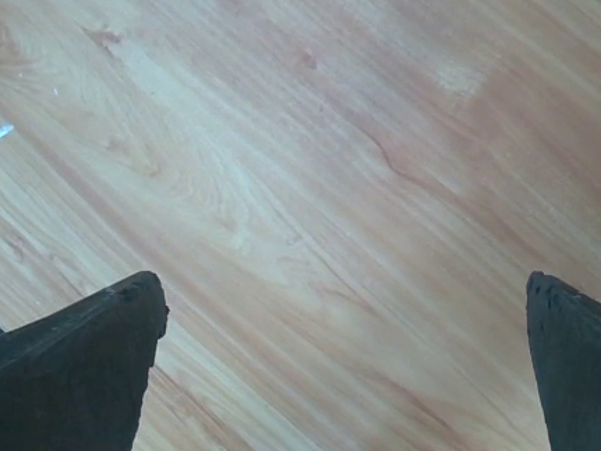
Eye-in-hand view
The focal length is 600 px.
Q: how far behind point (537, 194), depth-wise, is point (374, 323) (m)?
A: 0.048 m
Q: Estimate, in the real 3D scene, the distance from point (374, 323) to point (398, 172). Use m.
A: 0.073 m
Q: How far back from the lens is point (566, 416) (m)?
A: 0.112 m
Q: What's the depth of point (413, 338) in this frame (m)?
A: 0.273 m
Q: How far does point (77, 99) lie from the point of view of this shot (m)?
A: 0.324 m
